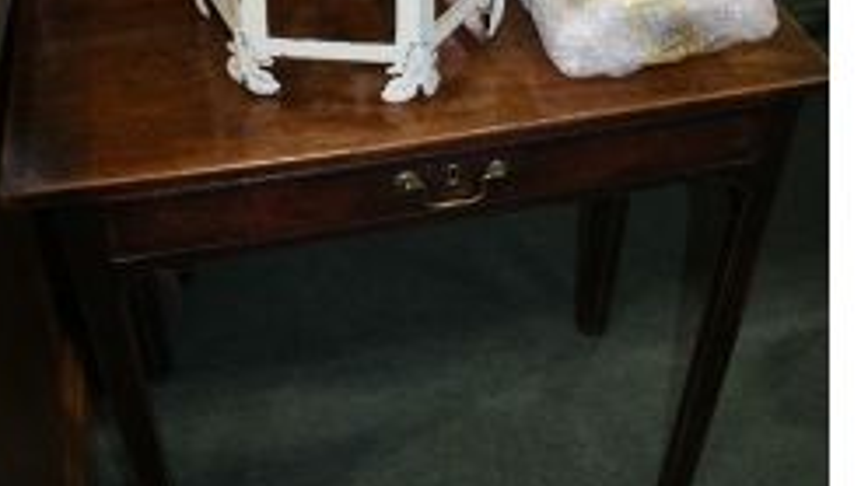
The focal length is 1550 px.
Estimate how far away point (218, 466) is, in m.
2.204
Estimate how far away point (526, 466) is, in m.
2.186
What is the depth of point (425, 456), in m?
2.206
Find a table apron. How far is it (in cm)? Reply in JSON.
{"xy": [407, 204], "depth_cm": 159.2}
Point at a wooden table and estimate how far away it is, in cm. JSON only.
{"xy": [327, 131], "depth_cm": 152.7}
